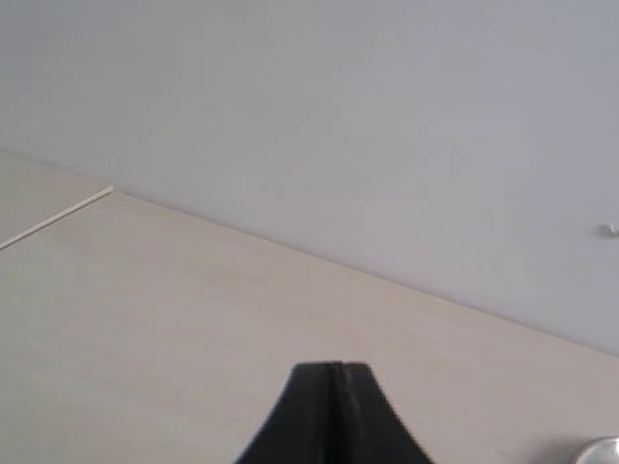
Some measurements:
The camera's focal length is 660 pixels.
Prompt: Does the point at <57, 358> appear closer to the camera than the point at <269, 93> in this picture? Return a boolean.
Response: true

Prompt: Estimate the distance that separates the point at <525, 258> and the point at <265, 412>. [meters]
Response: 0.332 m

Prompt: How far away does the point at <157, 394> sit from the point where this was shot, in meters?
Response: 0.457 m

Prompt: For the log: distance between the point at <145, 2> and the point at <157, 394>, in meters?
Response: 0.394 m

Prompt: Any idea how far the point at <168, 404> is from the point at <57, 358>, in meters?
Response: 0.087 m

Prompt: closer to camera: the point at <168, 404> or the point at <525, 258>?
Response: the point at <168, 404>

